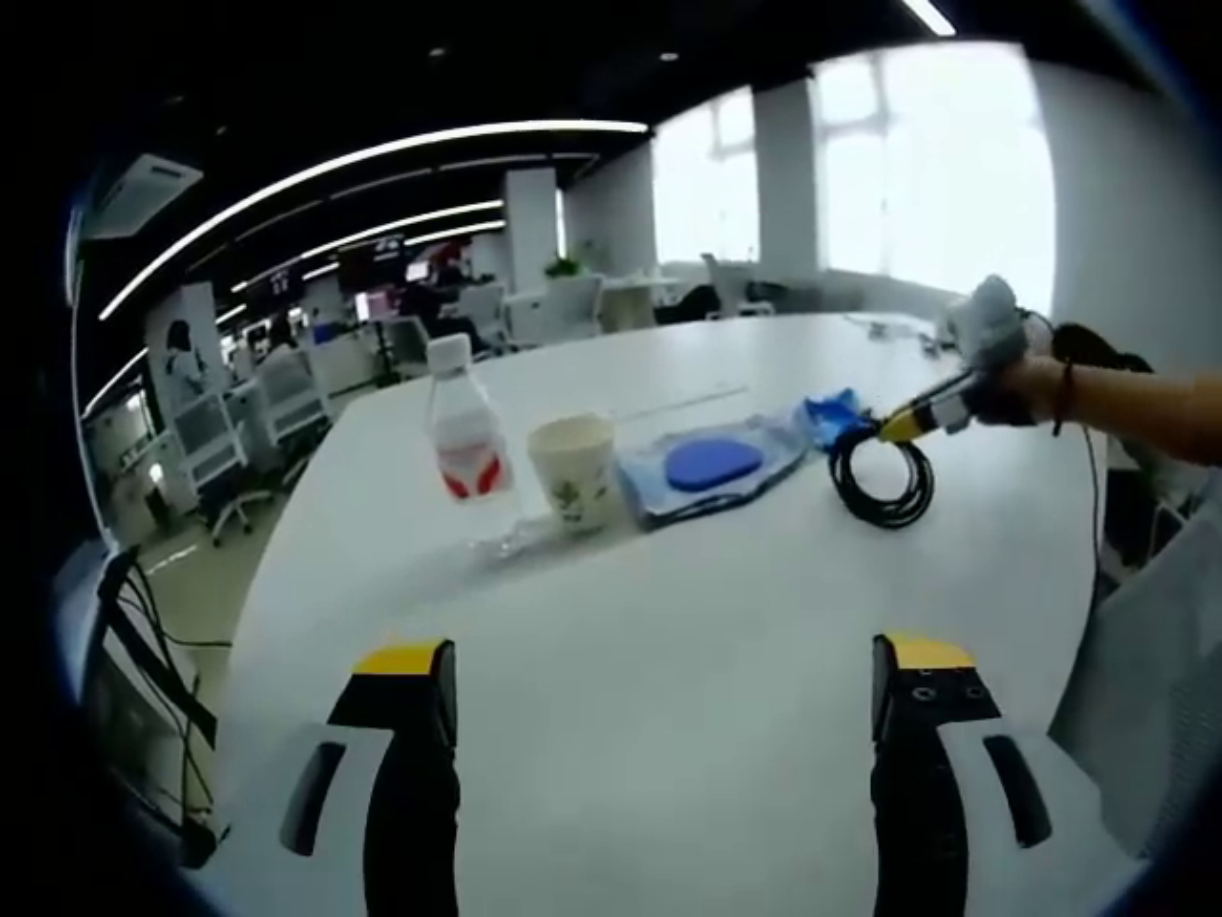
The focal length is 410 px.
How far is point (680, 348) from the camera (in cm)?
88.7
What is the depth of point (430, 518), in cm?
36.5
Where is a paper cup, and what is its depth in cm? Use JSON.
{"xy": [579, 476], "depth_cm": 30.7}
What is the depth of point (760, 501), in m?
0.36
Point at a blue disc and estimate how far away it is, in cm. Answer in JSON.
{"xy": [701, 463], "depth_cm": 40.7}
